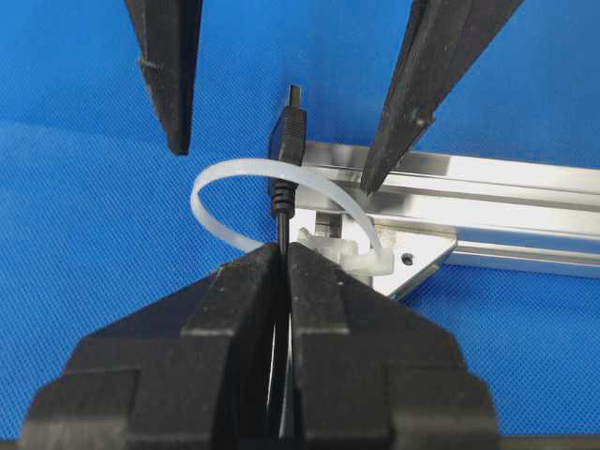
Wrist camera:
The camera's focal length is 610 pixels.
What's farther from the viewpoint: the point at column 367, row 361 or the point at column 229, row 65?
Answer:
The point at column 229, row 65
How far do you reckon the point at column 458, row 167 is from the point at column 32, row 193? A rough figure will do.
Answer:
157 millimeters
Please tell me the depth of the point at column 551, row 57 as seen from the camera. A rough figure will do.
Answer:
289 millimeters
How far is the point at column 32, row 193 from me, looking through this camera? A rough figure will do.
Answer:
229 millimeters
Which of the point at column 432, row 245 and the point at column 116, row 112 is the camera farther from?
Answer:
The point at column 116, row 112
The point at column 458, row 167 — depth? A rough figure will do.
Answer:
211 millimeters
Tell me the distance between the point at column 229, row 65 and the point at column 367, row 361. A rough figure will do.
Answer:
216 millimeters
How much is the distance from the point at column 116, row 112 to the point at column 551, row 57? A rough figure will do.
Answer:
202 millimeters
